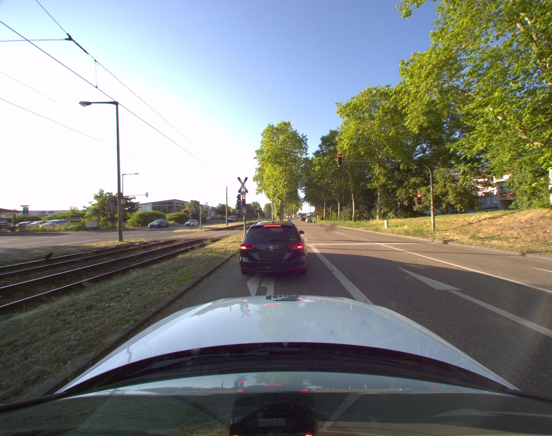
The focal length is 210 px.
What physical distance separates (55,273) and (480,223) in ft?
71.7

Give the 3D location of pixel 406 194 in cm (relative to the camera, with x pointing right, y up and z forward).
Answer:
(1693, 290, 2762)

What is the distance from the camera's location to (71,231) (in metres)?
31.9

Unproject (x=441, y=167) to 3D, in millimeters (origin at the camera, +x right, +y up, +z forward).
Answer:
(20812, 6216, 26541)

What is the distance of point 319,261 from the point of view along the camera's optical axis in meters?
7.25

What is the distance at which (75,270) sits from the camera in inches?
272

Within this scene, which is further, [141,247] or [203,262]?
[141,247]

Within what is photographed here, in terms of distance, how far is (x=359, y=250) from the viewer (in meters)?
9.26

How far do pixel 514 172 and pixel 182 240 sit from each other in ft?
89.2

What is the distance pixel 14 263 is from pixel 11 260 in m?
0.35

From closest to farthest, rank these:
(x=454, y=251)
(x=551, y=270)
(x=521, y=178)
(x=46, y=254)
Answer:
1. (x=551, y=270)
2. (x=454, y=251)
3. (x=46, y=254)
4. (x=521, y=178)

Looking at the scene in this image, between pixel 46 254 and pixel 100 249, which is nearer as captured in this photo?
pixel 46 254

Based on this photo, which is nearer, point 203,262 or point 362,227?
point 203,262

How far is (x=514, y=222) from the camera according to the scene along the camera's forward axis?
38.8 ft

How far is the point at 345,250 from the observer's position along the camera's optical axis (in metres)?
9.35

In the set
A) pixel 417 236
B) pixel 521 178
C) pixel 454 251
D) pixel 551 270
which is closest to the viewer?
pixel 551 270

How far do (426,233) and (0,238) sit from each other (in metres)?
41.2

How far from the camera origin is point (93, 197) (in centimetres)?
3890

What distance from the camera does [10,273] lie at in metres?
6.22

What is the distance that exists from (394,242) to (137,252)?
46.3 ft

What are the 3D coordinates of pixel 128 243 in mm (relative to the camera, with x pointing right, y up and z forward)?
(-10301, -1802, 14090)

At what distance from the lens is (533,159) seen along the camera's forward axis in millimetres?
13529

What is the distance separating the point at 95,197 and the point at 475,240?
52009mm
